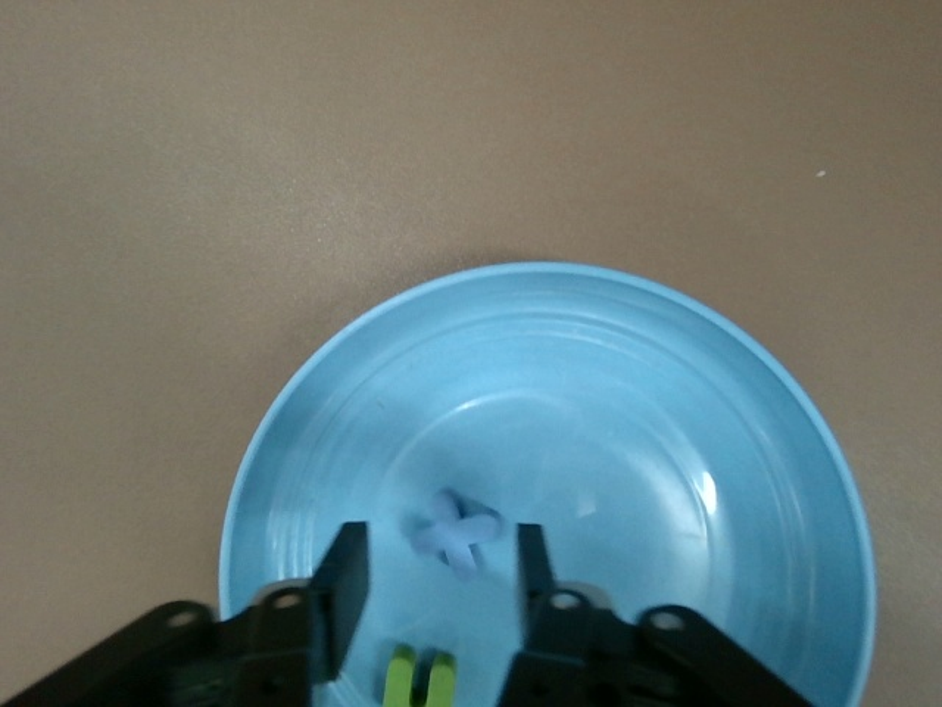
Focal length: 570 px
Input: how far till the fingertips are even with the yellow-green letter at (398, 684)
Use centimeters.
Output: 2.2 cm in the pointing direction.
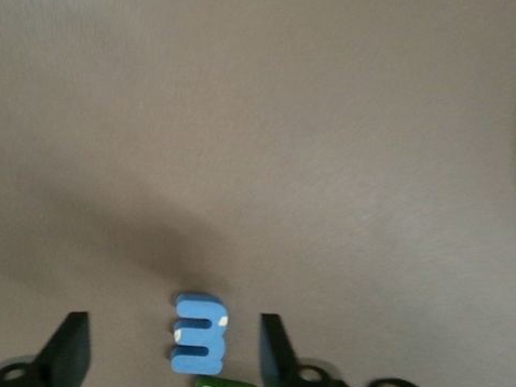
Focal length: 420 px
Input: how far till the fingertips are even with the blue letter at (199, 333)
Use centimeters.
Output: 2.7 cm in the pointing direction.
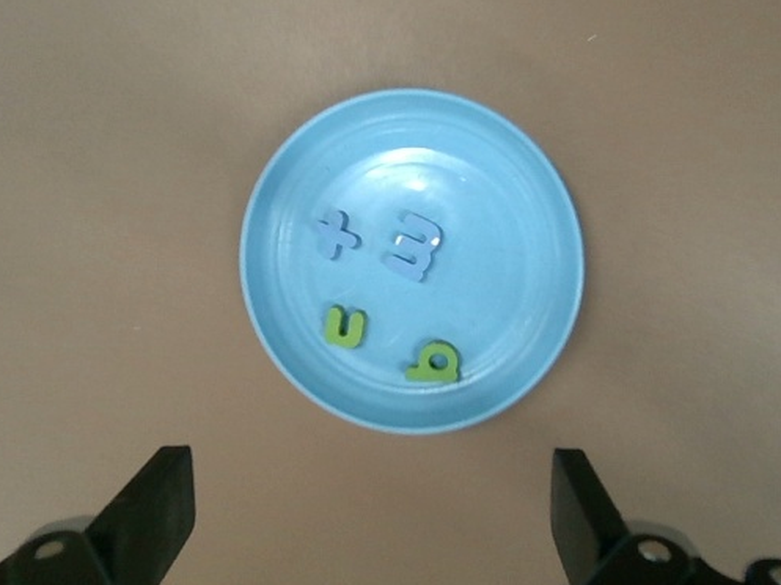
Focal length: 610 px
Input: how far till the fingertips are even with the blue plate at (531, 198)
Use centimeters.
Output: 19.1 cm in the pointing direction.
